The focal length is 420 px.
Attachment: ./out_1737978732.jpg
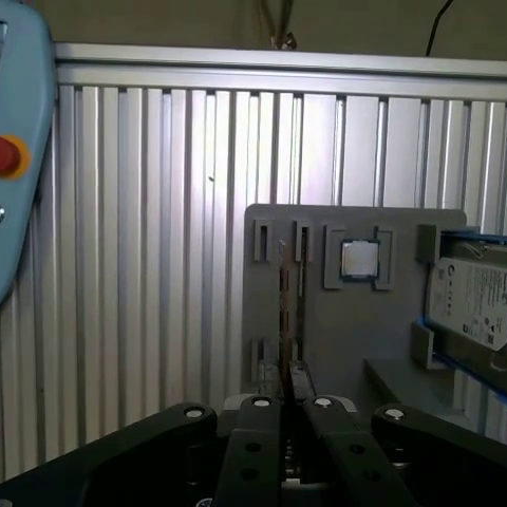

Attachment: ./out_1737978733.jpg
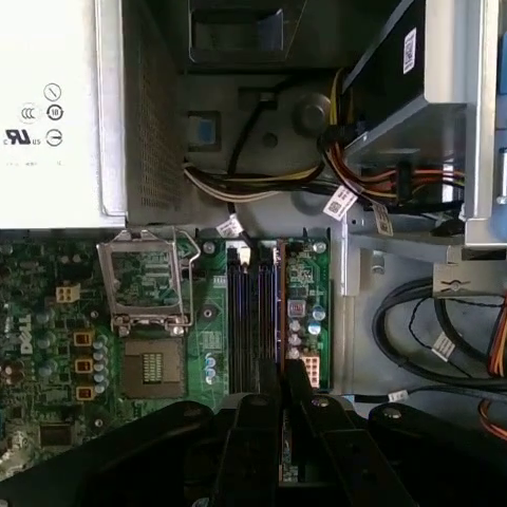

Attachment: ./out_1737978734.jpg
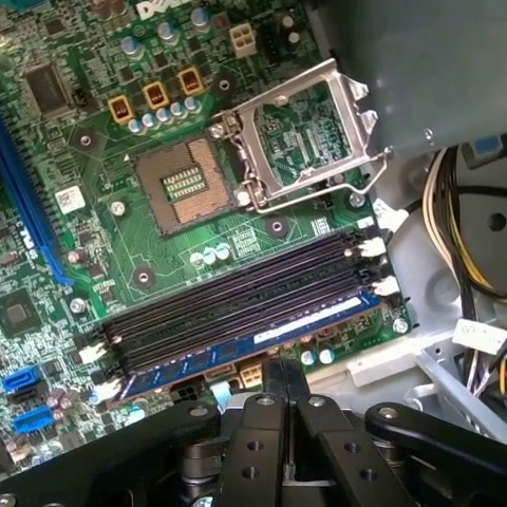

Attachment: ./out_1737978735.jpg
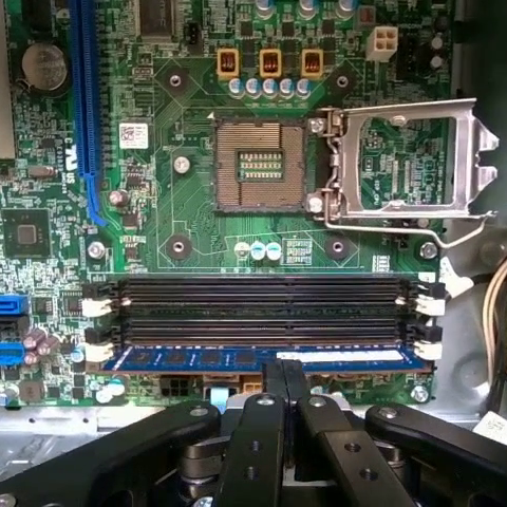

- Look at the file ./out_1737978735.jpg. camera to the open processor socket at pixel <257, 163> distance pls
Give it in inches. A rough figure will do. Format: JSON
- {"estimate_in": 8}
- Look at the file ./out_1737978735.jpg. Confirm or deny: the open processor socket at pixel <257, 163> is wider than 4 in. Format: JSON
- {"estimate": false}
